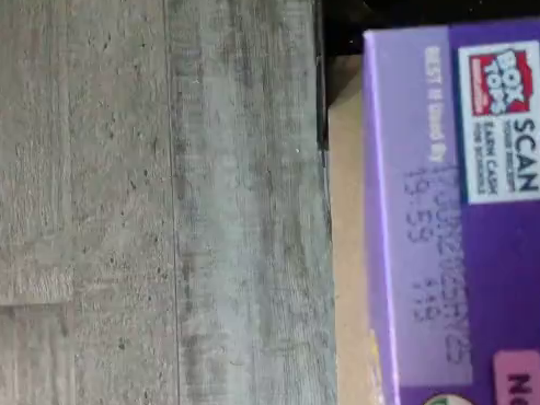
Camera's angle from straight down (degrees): 7
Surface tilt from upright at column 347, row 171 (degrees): 72
